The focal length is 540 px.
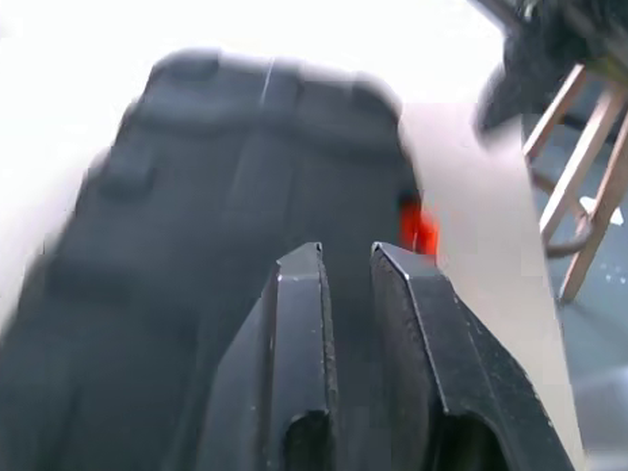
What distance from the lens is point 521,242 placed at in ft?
0.99

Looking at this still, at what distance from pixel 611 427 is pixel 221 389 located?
393 millimetres

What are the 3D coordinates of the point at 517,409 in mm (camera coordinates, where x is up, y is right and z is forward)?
(-20, 23, 61)

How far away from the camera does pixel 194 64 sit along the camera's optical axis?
1.098 ft

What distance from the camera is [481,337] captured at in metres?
0.07

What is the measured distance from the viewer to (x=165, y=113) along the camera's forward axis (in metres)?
0.28

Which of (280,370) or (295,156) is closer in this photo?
(280,370)

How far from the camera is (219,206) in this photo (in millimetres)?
233

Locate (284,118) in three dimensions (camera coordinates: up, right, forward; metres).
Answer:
(0.063, -0.016, 0.287)

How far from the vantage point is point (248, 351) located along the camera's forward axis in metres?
0.07

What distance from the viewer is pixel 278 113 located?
0.29m

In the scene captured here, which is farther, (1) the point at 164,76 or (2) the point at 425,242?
(1) the point at 164,76

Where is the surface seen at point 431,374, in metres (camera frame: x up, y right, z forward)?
(-0.016, 0.014, 0.063)

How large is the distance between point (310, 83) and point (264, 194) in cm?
11.4

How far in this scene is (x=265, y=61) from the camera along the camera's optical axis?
38.3cm

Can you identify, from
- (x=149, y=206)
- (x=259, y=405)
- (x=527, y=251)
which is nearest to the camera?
(x=259, y=405)

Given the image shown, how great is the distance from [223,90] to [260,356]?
265 mm

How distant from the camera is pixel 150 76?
1.067 ft

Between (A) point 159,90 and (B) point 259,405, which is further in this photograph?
(A) point 159,90

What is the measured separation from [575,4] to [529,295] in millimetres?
143

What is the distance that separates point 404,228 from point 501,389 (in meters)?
0.19

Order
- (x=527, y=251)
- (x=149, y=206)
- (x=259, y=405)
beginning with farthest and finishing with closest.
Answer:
1. (x=527, y=251)
2. (x=149, y=206)
3. (x=259, y=405)

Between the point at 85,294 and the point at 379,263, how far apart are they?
138mm
